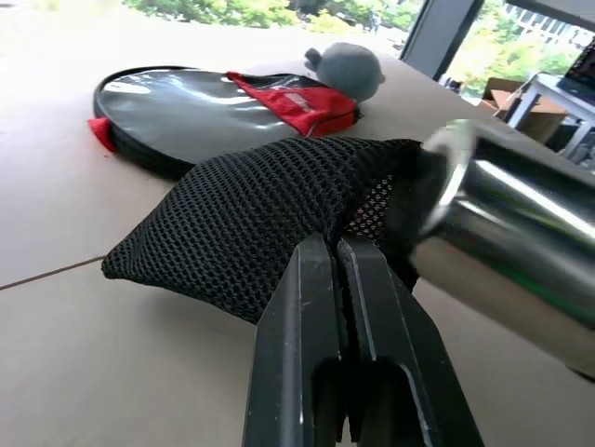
* **the black drawstring pouch at (251, 219) depth value:** 13.0 centimeters.
* **depth at the spot at pixel (48, 321):** 17.2 centimeters.
* **measured depth of the spot at pixel (186, 369):** 17.3 centimeters.
* **farther target (the spot at pixel (230, 165), the spot at pixel (342, 284)):** The spot at pixel (230, 165).
* **the spot at pixel (571, 328) z distance from camera:** 9.1 centimeters.
* **line length the spot at pixel (571, 328) to the black drawstring pouch at (251, 219):** 9.7 centimeters.
